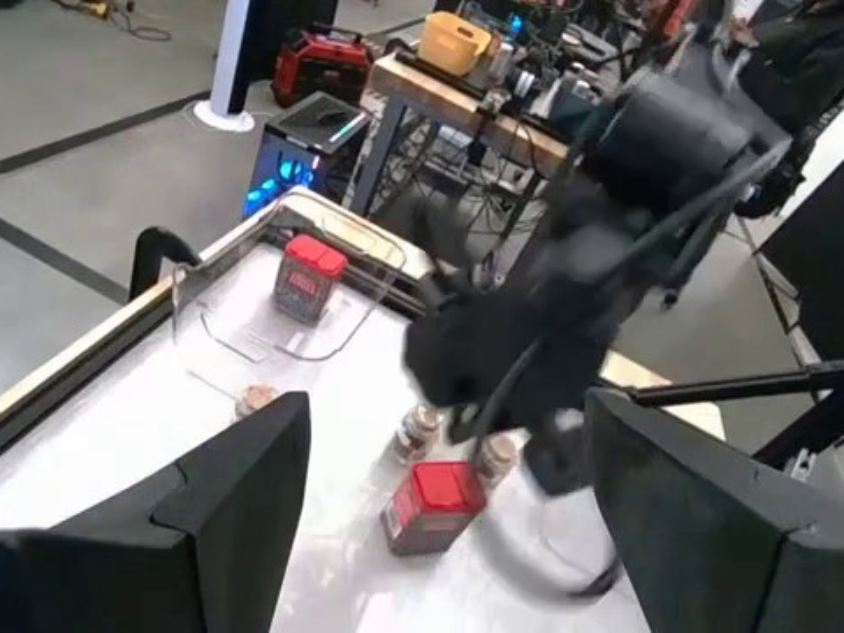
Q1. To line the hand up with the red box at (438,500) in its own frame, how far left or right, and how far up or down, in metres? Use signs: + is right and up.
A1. [0.019, -0.242]

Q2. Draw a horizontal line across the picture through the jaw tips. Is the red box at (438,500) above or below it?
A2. below

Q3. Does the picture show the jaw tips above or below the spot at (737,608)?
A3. above

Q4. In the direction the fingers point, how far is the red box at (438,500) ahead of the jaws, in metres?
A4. 0.292

